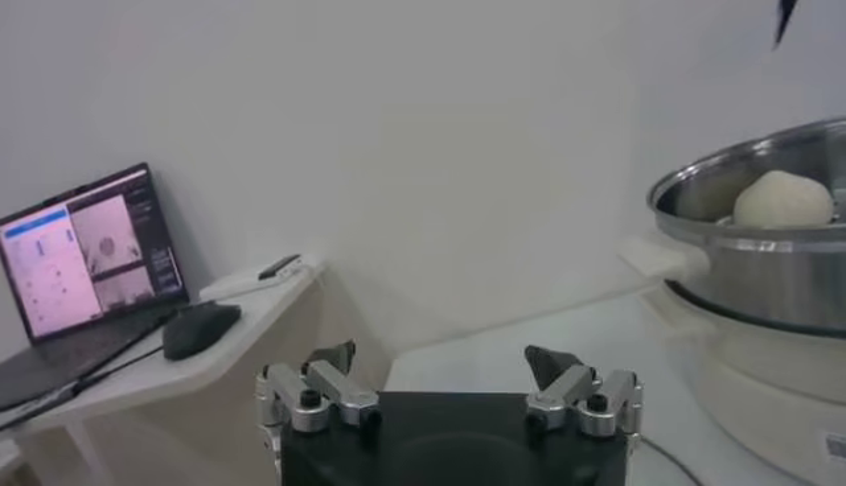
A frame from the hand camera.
What is the longest measurement of the mouse in cm? Tell me briefly.
around 9.2 cm

Quick check: how far is the laptop located at (x=91, y=259) from the mouse located at (x=202, y=329) in cm? Answer in a sentence.
It's about 44.0 cm.

What is the depth value of the side table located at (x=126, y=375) in cm? Answer in a sentence.
It's 48.6 cm away.

